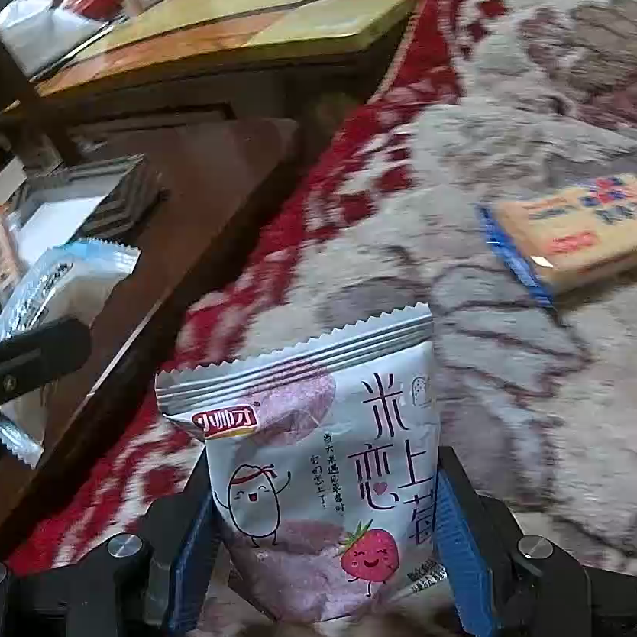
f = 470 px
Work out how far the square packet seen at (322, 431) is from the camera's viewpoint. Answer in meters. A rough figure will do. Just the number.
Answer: 0.10
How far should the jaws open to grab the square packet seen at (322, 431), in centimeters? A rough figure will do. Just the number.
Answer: 5
